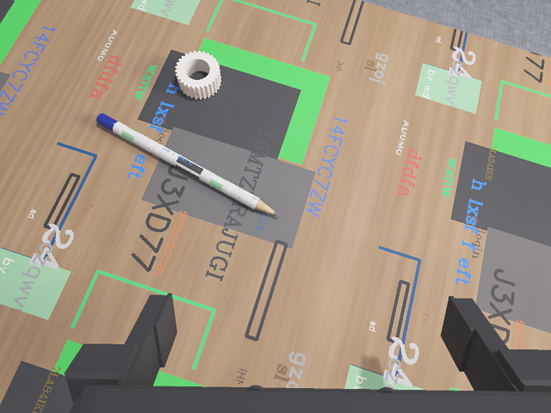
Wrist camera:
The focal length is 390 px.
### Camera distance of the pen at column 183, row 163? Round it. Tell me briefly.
23 cm from the camera.

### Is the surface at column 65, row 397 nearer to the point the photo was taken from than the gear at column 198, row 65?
yes

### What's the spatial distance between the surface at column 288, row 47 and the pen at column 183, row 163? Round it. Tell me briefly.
I'd say 11 cm.

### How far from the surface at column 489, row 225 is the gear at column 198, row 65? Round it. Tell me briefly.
roughly 21 cm

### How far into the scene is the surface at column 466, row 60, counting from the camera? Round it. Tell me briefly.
I'd estimate 27 cm.

